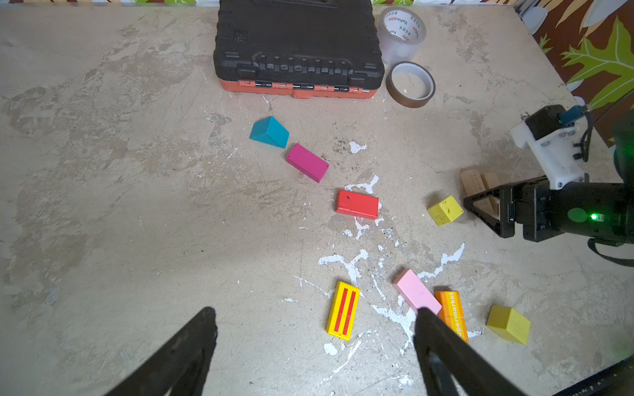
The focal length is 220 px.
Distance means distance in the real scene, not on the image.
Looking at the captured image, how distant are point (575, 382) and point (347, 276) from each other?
1.101 feet

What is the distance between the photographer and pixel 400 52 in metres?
0.424

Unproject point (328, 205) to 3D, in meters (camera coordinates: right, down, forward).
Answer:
(0.019, 0.013, 0.331)

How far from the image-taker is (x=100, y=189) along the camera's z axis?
11.52 inches

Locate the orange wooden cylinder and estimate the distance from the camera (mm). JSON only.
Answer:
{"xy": [454, 309], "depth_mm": 295}

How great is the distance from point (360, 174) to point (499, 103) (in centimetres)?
35.1

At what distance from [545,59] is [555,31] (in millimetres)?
117

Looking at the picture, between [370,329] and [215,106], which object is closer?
[370,329]

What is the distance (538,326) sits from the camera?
0.318 meters

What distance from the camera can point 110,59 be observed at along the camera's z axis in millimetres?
358

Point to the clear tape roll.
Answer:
[401, 30]

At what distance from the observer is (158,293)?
0.265 m

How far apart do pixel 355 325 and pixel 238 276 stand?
0.527 feet

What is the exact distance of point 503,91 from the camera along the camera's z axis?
47.0cm

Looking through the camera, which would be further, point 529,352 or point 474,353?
point 529,352

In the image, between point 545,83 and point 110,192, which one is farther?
point 545,83

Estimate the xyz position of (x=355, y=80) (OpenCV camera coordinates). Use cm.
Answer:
(6.3, -17.2, 35.5)

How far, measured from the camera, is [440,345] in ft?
0.248

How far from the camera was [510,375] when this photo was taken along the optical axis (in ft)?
0.959
